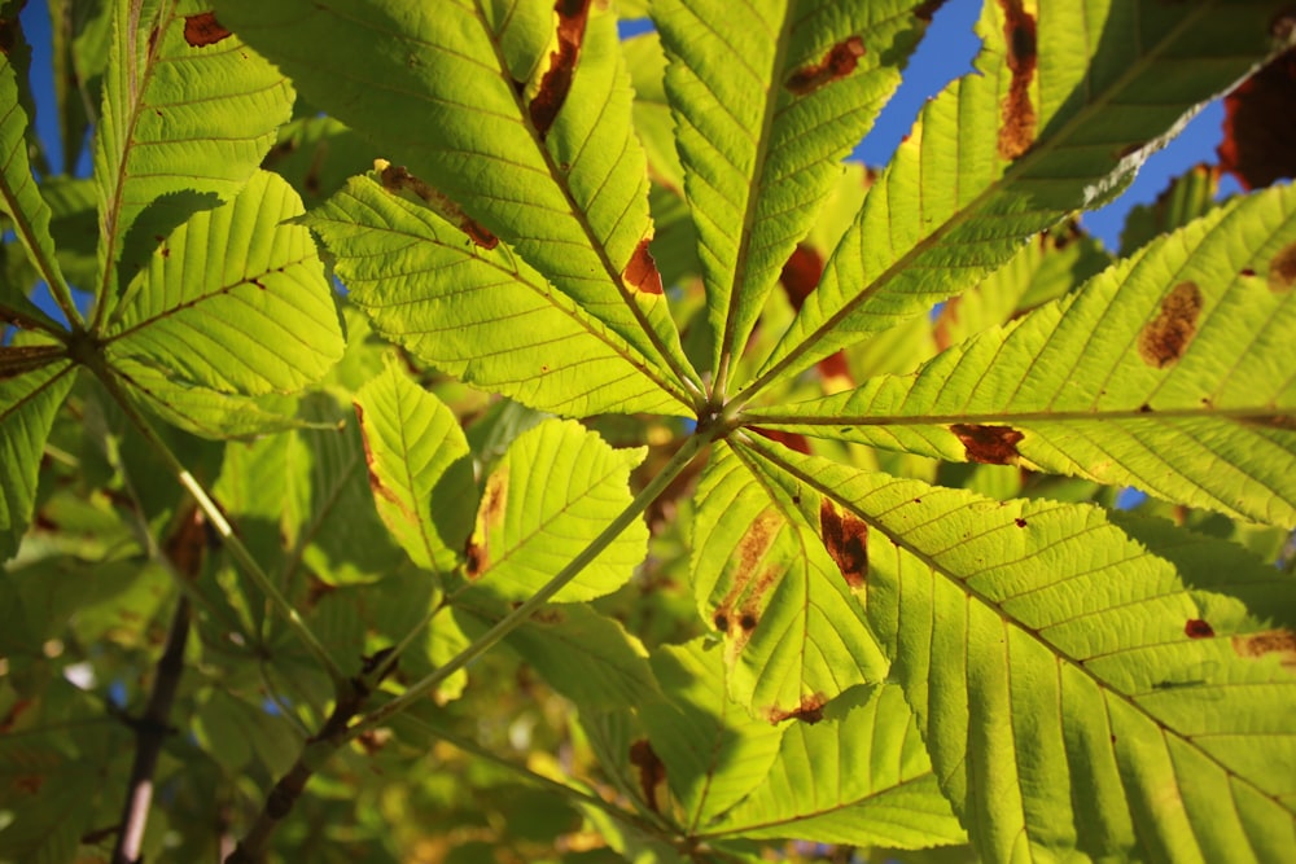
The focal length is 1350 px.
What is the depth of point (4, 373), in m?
0.371
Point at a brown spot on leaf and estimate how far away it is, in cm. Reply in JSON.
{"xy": [436, 202], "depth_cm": 32.0}
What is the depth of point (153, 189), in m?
0.349
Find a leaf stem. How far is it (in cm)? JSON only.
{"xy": [543, 592], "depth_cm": 35.0}
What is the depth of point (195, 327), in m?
0.365
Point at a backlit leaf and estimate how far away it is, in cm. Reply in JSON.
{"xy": [780, 591], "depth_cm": 35.8}
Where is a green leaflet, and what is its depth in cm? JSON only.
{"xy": [480, 308], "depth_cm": 32.4}
